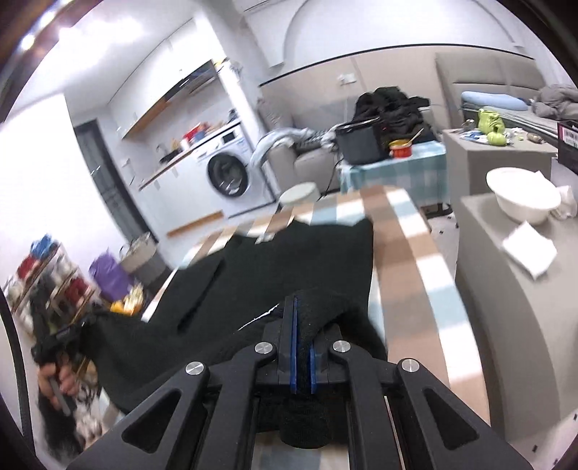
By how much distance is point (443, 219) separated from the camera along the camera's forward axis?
42.87 inches

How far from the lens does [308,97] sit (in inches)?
87.65

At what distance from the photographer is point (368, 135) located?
1.00 m

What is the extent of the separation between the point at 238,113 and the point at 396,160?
166.2cm

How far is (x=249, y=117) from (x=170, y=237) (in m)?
2.11

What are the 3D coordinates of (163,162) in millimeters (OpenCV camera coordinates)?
(-1848, -1185, 2454)

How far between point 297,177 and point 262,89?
146.1cm

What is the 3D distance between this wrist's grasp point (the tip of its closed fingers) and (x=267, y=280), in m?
0.30

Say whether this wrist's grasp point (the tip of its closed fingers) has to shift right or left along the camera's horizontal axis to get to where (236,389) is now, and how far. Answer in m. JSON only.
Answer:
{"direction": "left", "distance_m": 0.021}

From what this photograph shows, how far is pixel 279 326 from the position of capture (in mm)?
96

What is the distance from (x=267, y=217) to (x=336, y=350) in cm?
66.1

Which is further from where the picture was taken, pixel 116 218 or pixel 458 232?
pixel 116 218

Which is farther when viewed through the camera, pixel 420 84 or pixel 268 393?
pixel 420 84

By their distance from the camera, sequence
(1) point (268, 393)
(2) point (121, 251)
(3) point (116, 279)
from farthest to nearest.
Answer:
(2) point (121, 251), (3) point (116, 279), (1) point (268, 393)

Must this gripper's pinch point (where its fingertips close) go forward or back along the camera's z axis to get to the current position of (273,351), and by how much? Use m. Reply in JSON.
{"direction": "back", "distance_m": 0.051}

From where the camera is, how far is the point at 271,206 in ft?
7.59

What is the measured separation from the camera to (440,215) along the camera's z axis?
111.9 centimetres

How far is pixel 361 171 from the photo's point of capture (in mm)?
1062

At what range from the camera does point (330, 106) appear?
225.1cm

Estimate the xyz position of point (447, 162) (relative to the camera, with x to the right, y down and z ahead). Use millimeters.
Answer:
(713, -414, 824)

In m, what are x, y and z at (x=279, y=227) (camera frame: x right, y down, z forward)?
(-0.054, -0.063, 0.620)

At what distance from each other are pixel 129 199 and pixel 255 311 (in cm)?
334.6

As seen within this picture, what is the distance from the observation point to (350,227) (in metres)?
0.45

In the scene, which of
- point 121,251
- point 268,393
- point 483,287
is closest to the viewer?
point 268,393

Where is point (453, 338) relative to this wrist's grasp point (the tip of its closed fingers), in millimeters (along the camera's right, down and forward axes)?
(187, 72, 75)

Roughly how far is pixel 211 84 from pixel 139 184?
5.974 ft
